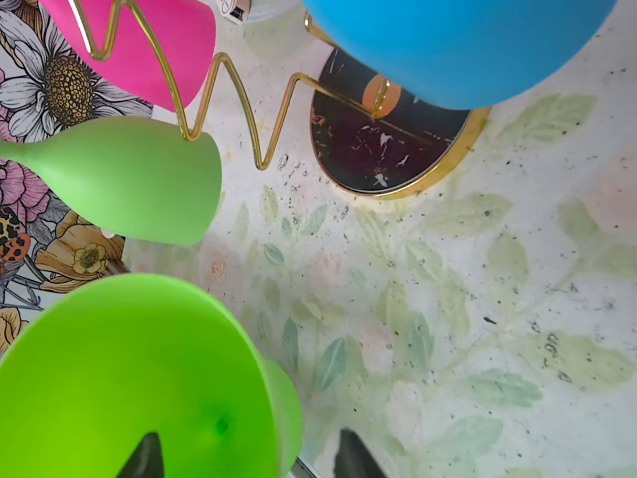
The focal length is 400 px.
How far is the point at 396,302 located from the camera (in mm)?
341

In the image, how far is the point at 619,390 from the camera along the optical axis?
0.253 m

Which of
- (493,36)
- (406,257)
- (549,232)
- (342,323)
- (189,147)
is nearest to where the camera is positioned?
(493,36)

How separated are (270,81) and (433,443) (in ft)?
1.210

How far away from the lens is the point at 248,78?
19.29 inches

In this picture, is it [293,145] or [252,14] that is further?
[252,14]

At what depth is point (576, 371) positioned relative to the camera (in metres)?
0.266

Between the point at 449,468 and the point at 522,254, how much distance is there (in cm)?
14.7

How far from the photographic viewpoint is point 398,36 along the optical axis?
12.2cm

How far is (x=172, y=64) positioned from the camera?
27.7 cm

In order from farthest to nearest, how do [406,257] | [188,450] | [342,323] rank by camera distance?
[342,323] → [406,257] → [188,450]

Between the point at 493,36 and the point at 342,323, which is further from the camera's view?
the point at 342,323

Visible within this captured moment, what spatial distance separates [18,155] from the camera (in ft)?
0.671

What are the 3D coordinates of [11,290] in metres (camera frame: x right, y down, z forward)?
(-0.544, 0.086, 0.631)

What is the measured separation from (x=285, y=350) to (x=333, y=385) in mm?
64

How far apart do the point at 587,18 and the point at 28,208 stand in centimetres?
75.1

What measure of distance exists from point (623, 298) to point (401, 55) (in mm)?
204

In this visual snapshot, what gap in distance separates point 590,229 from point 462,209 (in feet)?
0.238

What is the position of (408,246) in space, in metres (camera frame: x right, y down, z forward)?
(0.067, 0.005, 0.338)

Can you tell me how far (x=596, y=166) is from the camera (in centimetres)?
26.7

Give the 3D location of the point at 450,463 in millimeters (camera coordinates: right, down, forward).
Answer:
(87, 145, 306)

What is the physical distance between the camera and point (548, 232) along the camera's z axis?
10.97 inches

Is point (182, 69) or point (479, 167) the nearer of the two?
point (182, 69)
